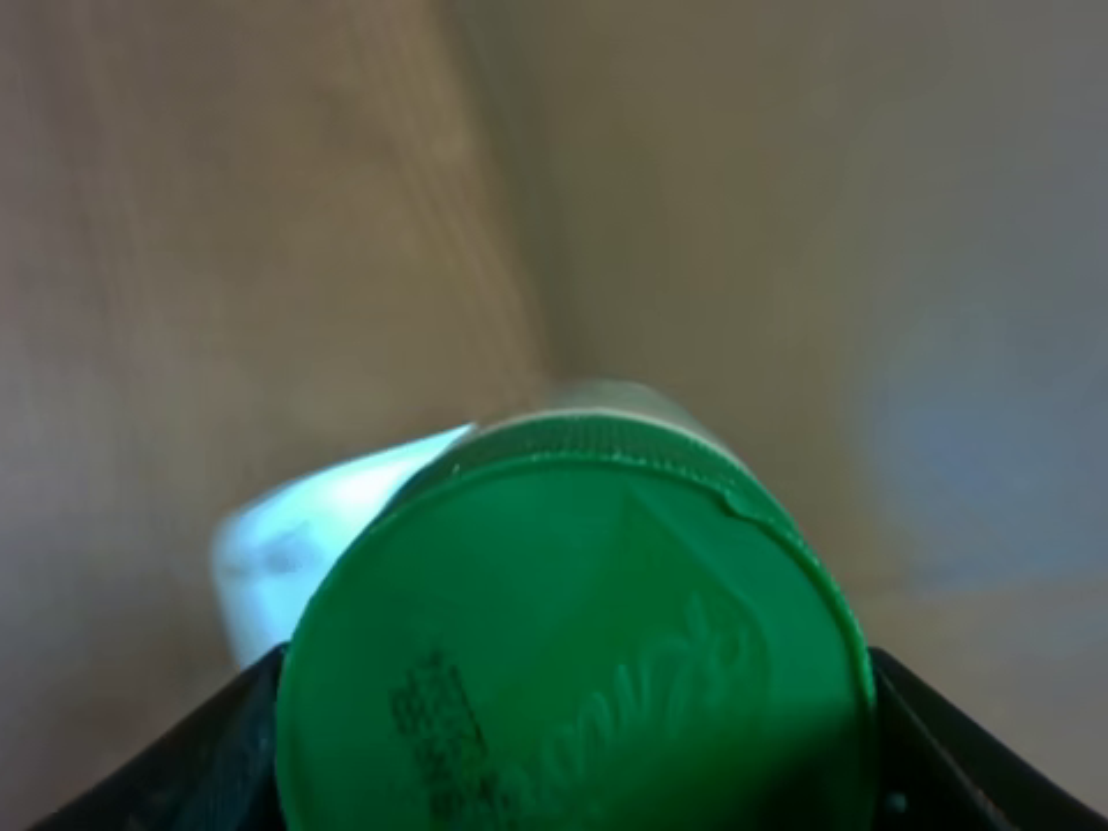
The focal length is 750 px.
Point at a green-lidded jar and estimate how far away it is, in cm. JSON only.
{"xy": [575, 661], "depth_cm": 7.9}
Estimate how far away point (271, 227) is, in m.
0.272
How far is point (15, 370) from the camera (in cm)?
20.6
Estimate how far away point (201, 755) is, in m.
0.066
